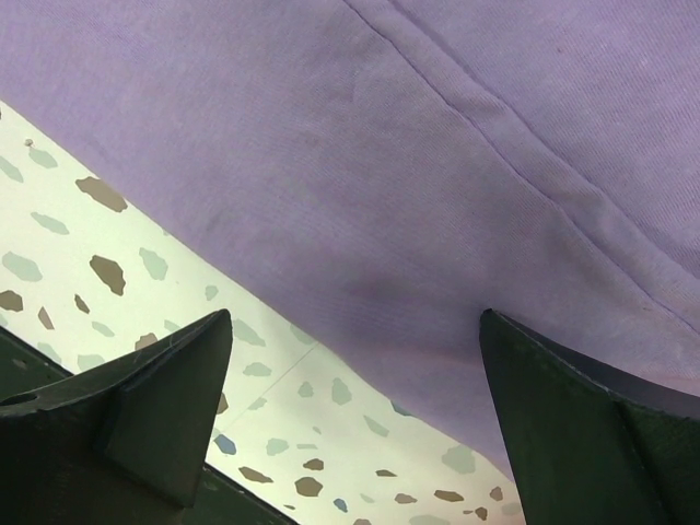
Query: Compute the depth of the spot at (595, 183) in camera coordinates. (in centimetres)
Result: 12.3 cm.
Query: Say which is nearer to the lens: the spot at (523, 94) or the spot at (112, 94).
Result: The spot at (523, 94).
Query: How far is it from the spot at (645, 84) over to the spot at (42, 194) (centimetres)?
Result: 20.9 cm.
